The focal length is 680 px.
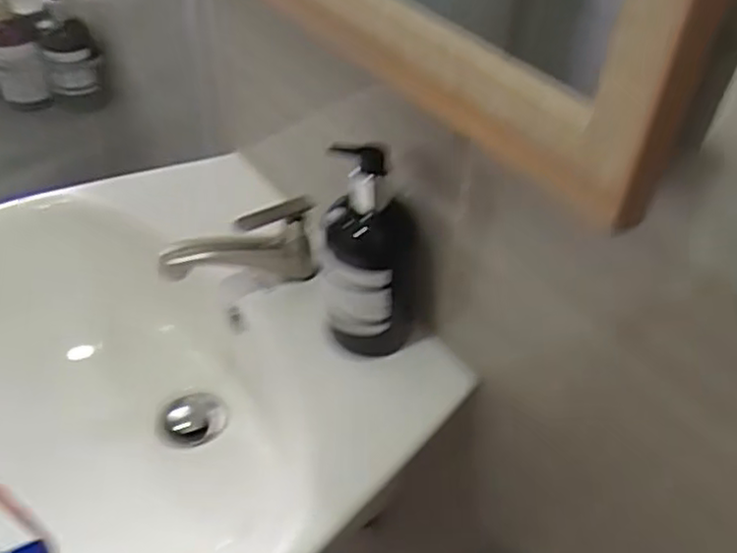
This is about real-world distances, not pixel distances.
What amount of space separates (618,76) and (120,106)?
2.924 feet

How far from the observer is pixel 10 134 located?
3.583 feet

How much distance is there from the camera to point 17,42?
1.02m

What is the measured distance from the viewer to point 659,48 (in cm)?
29.3

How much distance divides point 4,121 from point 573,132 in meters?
1.01

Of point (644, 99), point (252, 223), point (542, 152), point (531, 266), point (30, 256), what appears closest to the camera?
point (644, 99)

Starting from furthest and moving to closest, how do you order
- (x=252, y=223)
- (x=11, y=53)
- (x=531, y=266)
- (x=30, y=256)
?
(x=11, y=53)
(x=30, y=256)
(x=252, y=223)
(x=531, y=266)

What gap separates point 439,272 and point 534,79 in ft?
0.70

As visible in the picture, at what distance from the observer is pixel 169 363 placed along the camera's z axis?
27.74 inches

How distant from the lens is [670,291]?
0.43 metres

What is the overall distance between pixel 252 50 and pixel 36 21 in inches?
22.61

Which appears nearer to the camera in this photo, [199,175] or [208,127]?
[199,175]

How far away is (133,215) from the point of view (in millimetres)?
721

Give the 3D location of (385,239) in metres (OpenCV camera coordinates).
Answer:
(0.013, -0.027, 0.502)

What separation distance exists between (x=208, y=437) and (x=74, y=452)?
0.12 m

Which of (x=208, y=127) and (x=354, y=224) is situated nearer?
(x=354, y=224)

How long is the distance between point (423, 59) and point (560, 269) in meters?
0.17

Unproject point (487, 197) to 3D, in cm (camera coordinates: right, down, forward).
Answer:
(8.4, -5.6, 47.6)

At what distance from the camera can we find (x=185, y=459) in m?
0.65

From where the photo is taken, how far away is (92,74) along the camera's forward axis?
39.95 inches

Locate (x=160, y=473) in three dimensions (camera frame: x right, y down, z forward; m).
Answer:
(-0.191, 0.182, 0.639)

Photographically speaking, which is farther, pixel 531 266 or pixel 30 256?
pixel 30 256

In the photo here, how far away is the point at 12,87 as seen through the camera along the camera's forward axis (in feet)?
3.44
